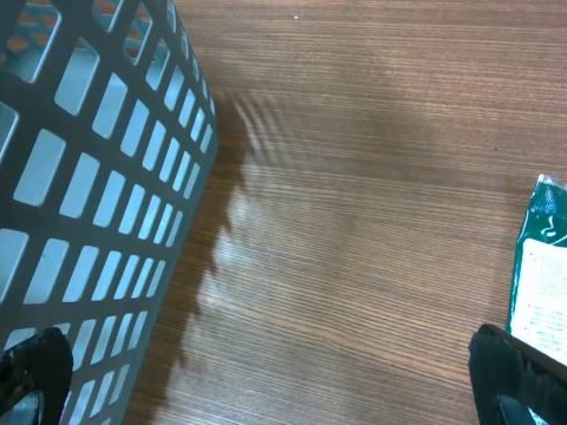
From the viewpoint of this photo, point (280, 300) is 297 mm away.
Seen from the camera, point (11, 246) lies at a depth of 324 mm.
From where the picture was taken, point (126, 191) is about 221 mm away.
